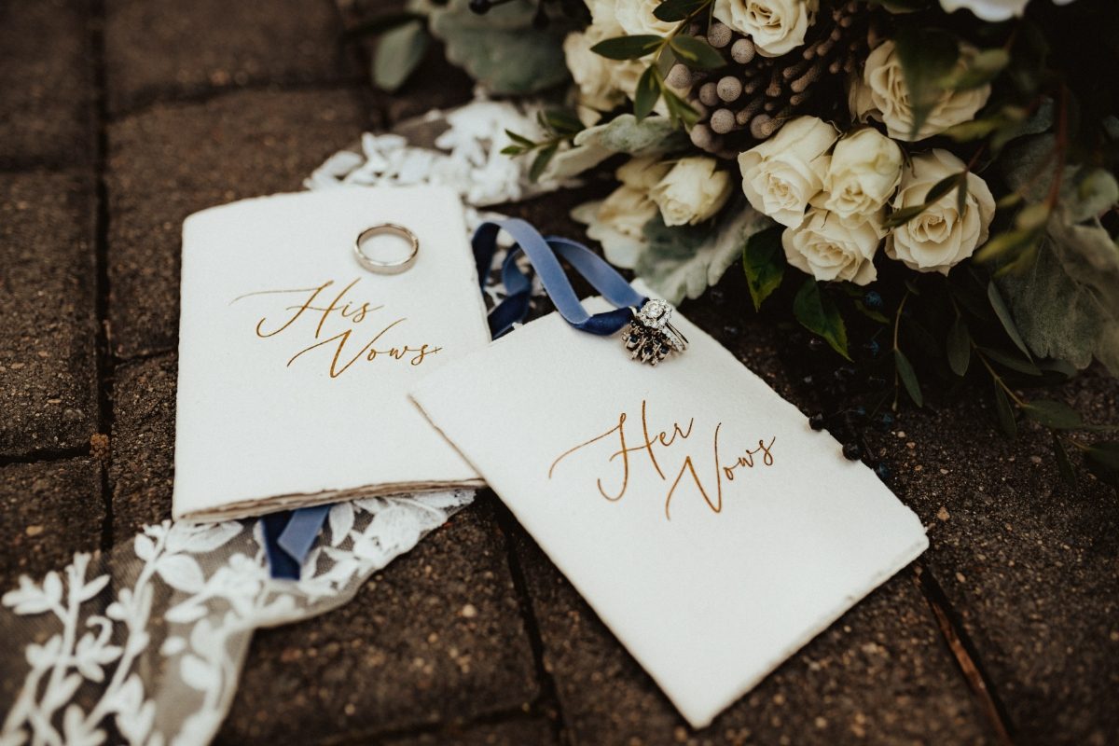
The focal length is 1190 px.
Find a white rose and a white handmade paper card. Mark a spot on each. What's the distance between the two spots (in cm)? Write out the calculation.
White rose: at (896, 99), depth ≈ 34.2 cm
White handmade paper card: at (672, 498), depth ≈ 35.7 cm
Difference across the image ≈ 13.2 cm
Depth difference = 35.7 − 34.2 = 1.5 cm
Distance = √(difference across the image² + depth difference²) = √(13.2² + 1.5²) = 13.3 cm
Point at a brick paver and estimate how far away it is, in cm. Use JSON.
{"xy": [201, 179], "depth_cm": 46.2}
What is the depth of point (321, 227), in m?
0.410
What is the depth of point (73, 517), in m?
0.360
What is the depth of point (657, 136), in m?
0.398
